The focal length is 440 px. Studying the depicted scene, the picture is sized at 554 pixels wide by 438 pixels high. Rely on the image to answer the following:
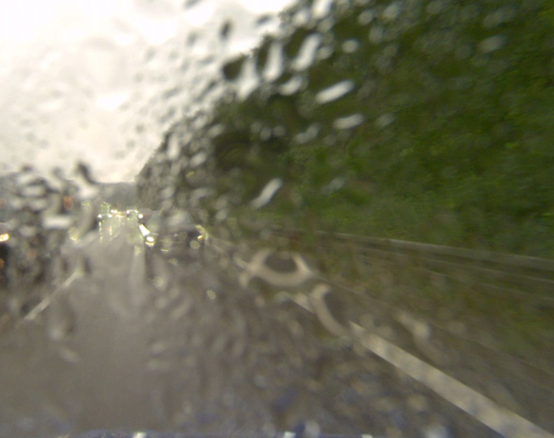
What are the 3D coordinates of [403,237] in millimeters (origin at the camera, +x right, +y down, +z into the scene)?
(2363, 381, 10291)

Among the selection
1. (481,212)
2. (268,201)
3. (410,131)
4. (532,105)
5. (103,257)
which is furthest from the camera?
(268,201)

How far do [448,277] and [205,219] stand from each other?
74.6 ft

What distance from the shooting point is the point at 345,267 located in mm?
9161

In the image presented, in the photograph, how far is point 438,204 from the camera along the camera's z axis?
11.5m

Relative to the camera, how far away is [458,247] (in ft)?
28.4

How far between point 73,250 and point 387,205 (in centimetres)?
1117

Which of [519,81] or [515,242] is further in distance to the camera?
[519,81]

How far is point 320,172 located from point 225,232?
788 cm

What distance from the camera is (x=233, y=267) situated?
1168 centimetres

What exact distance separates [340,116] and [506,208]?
21313mm

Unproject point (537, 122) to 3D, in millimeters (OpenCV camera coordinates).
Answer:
(4303, -1714, 9519)

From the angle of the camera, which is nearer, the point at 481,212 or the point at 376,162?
the point at 481,212

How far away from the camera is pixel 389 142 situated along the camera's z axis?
53.7ft

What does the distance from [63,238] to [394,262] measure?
9936mm

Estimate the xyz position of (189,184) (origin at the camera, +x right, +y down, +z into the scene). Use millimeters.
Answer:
(-14997, -5700, 72755)

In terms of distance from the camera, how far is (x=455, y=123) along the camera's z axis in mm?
15403

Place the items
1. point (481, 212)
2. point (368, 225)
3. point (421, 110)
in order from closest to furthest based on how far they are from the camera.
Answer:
1. point (481, 212)
2. point (368, 225)
3. point (421, 110)

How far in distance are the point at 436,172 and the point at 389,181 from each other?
1.81 meters

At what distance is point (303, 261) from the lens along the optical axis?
35.4 ft

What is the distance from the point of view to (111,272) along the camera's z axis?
1053 centimetres

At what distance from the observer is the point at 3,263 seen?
7.61 meters
